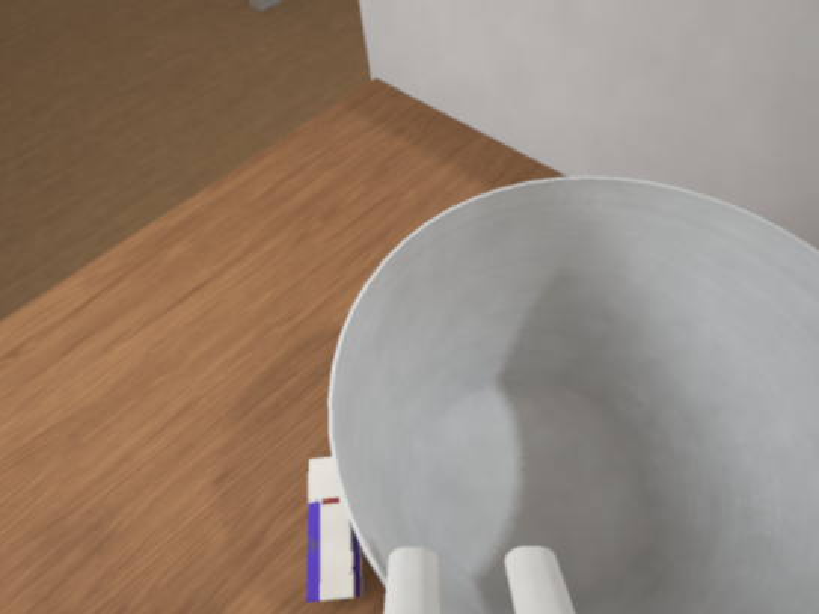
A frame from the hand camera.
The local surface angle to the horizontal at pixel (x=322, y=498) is 0°.
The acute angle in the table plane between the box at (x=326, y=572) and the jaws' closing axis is 85°.
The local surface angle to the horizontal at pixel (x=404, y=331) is 86°.
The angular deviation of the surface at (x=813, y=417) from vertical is 3°.
